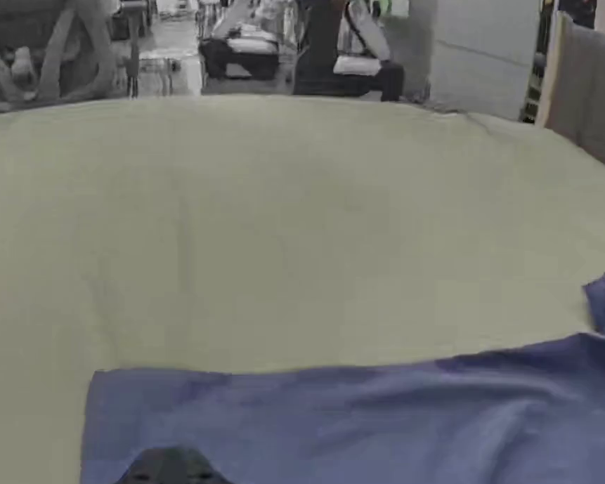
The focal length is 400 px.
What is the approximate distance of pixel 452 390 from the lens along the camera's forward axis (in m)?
0.25

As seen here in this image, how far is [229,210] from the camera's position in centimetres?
41.8

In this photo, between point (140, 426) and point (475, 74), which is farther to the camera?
point (475, 74)

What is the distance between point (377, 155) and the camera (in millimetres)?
629

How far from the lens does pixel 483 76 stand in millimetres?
2969

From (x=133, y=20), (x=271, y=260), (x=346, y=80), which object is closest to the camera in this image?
(x=271, y=260)

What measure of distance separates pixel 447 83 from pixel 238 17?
5.982 feet

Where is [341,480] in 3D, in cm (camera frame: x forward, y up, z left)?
(18.5, -12.0, -2.8)

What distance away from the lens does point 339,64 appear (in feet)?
8.96

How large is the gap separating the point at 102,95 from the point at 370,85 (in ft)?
7.09

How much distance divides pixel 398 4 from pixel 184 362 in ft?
11.93

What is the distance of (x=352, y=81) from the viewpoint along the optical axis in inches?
107.33

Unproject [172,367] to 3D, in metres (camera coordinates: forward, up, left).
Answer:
(0.237, -0.080, 0.080)

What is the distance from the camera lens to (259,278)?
1.077 ft

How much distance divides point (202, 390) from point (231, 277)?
0.12 m

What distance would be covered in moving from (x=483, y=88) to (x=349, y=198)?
317.3 cm

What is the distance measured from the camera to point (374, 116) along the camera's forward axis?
2.789 ft

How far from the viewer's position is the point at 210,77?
332.0cm

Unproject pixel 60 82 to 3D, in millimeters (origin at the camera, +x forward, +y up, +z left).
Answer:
(869, 446, 599)

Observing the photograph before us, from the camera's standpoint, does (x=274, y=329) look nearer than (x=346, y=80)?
Yes

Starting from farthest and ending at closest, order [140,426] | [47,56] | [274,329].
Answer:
1. [47,56]
2. [274,329]
3. [140,426]

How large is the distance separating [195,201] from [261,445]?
291 mm

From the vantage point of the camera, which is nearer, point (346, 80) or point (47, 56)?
point (47, 56)
